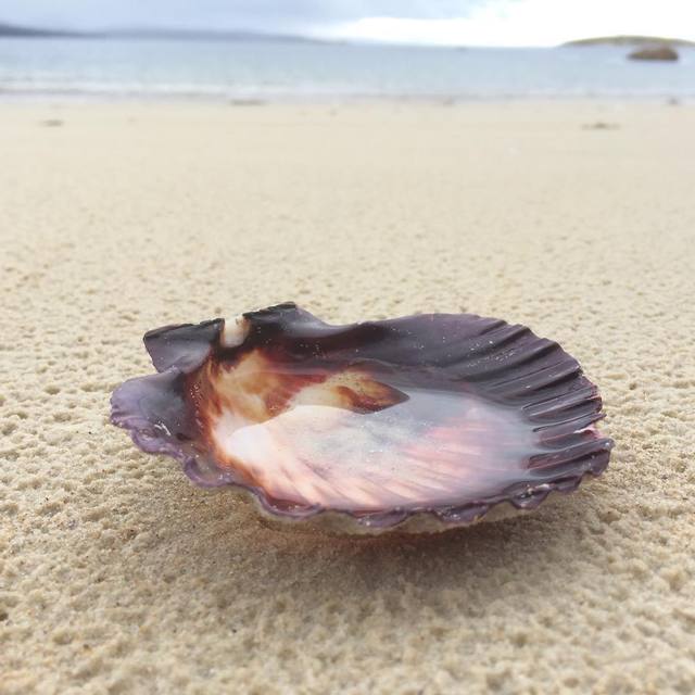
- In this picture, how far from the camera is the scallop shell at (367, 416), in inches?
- ~7.5 inches
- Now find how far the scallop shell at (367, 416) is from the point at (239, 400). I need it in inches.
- ~0.8 inches
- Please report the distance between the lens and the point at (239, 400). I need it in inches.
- ~7.6 inches
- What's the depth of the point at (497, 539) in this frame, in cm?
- ~17.2 centimetres
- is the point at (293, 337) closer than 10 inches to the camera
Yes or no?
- yes
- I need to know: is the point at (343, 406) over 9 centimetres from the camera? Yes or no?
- yes
